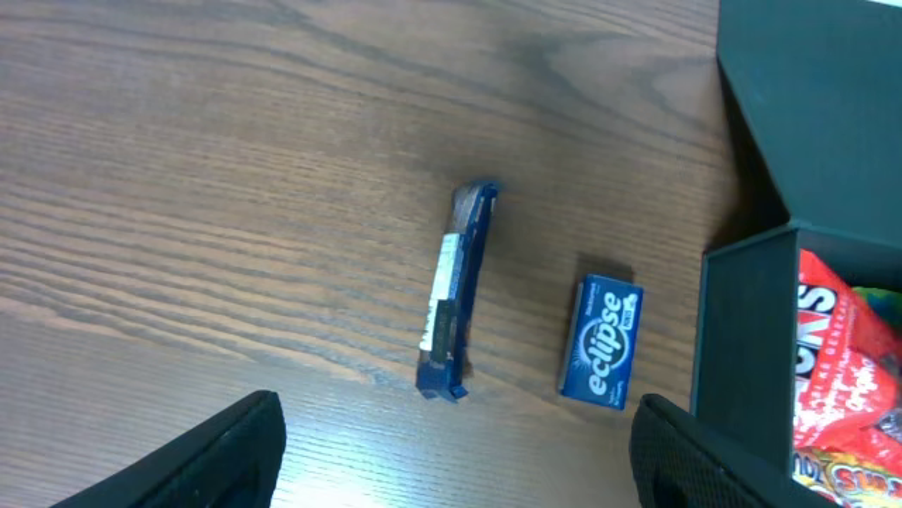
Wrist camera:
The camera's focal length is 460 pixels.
Question: how long is the thing, the blue Eclipse gum pack at (596, 369)
I need it in centimeters.
Answer: 7.5

Question: teleop here, will the blue Eclipse gum pack at (596, 369) fit between the pads at 8.1 centimeters open? (yes/no)
Answer: Yes.

Question: distance camera the blue Eclipse gum pack at (596, 369)
I need it in centimeters.
Answer: 27.5

